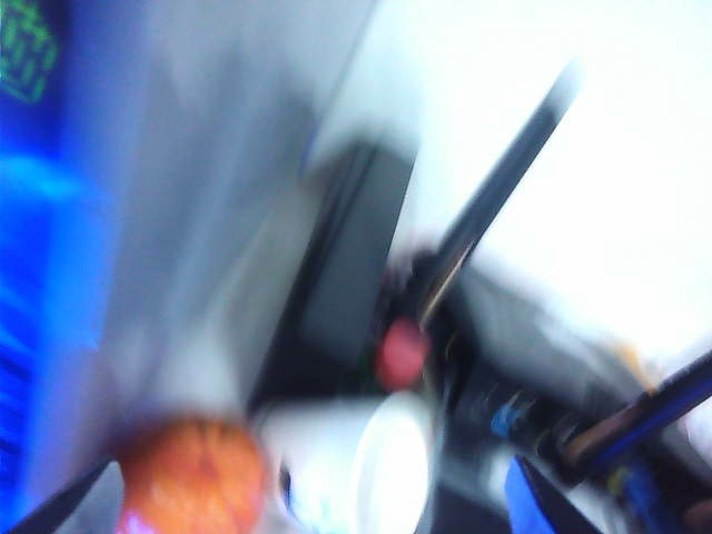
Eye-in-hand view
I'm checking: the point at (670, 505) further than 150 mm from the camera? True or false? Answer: true
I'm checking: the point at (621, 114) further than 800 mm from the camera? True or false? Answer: false
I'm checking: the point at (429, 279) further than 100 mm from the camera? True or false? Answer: true
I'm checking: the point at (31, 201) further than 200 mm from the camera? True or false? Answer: false
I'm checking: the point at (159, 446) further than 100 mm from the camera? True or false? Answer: true
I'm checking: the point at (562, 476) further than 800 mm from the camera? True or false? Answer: false
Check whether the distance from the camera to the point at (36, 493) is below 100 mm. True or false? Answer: false
